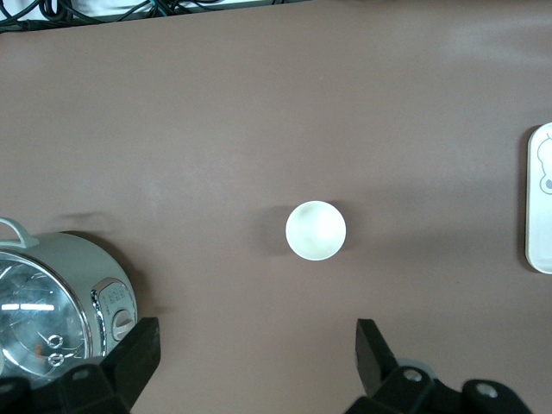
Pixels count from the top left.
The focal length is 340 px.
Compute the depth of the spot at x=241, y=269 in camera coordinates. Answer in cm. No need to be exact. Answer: 53 centimeters
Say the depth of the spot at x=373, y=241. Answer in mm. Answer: 512 millimeters
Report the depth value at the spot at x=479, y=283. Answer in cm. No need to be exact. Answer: 51 centimeters
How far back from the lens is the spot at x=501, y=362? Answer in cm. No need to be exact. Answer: 51 centimeters
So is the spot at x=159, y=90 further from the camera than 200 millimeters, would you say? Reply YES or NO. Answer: YES
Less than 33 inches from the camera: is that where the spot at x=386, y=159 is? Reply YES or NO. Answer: YES
